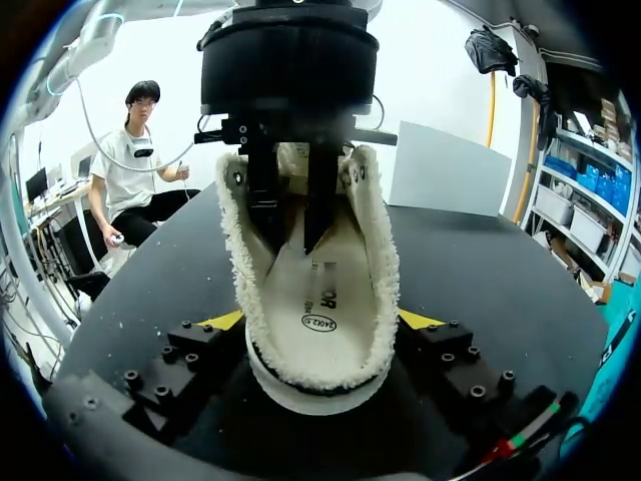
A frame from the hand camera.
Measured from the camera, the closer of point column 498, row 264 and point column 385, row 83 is point column 498, row 264.
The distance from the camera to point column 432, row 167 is 11.9 in.
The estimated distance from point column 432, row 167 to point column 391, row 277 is 11.5 in.
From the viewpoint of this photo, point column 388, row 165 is 12.9 in away.
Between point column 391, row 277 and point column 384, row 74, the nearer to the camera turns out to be point column 391, row 277.
